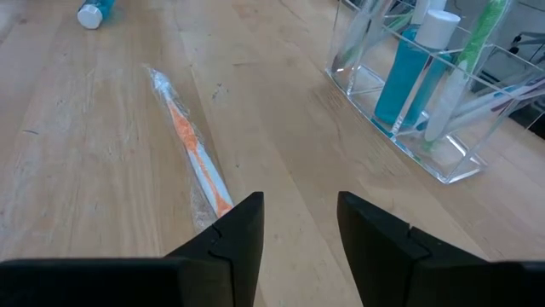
Held up as a printed transparency and seen from its reverse side, which side of the wrapper at 191,153 would the blue toothpaste tube at 396,81 be on, left or right? left
If I drag the blue toothpaste tube at 396,81 straight away from the wrapper at 191,153, which way does it move in the image, right or left? right
In a Cartesian frame with y pointing up over the image, would subtracting the y of the blue toothpaste tube at 396,81 from the y of the wrapper at 191,153 give a negative or positive number? negative
